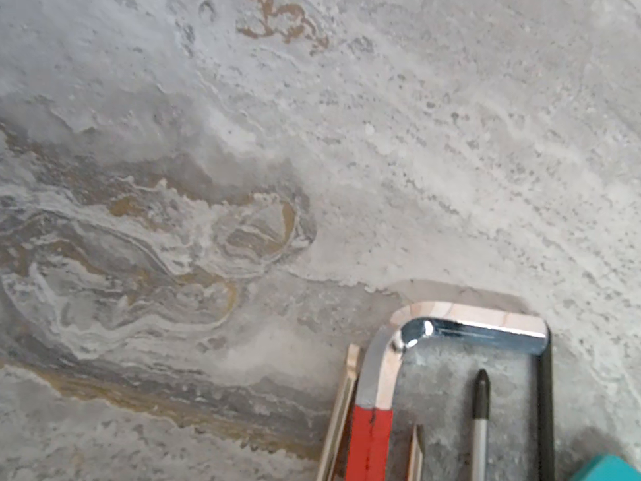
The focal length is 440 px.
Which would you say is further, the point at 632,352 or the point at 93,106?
the point at 93,106

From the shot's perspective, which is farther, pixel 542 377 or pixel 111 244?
pixel 111 244

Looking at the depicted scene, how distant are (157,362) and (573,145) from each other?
0.458 ft

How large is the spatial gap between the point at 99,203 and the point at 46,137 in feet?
0.077

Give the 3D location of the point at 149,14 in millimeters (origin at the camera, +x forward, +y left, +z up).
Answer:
(153, 49, 62)

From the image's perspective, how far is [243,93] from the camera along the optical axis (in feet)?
0.478

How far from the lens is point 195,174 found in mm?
140

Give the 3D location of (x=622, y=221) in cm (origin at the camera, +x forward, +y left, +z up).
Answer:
(13.0, -9.6, 0.6)

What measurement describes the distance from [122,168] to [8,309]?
46 mm

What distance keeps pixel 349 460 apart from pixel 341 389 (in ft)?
0.059

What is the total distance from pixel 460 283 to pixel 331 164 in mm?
51

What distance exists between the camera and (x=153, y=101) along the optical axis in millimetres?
146

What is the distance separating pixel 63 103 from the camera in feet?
0.483

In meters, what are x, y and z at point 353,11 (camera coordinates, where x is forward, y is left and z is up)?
(0.151, -0.012, 0.067)

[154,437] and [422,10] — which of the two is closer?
[154,437]

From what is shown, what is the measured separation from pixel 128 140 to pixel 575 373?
14.6 cm

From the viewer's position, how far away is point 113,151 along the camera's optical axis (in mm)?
143

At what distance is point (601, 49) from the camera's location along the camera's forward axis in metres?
0.145

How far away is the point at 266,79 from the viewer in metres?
0.147

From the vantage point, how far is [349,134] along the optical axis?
5.55 inches

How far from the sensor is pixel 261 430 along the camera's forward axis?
12.0cm
